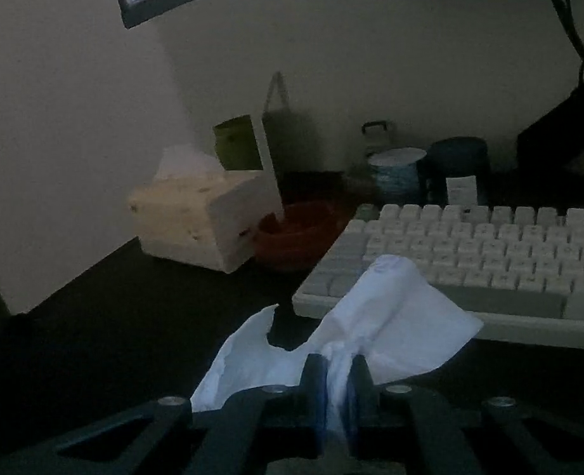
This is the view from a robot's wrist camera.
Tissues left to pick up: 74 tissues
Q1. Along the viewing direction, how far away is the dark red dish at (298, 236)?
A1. 414 mm

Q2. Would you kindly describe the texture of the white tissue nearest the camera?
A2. It looks soft, creased and crumpled.

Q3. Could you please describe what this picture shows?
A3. A dimly lit dark desk holds a pale keyboard, a tissue box, a reddish dish and some containers, with a crumpled white tissue at the gripper in the foreground.

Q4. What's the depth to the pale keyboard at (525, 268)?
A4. 288 mm

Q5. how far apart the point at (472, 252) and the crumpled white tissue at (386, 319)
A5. 200 mm

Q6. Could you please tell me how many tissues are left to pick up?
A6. 74 tissues

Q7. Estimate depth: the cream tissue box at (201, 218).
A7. 426 mm

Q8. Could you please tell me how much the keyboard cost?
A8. Sorry, the photo can't show that.

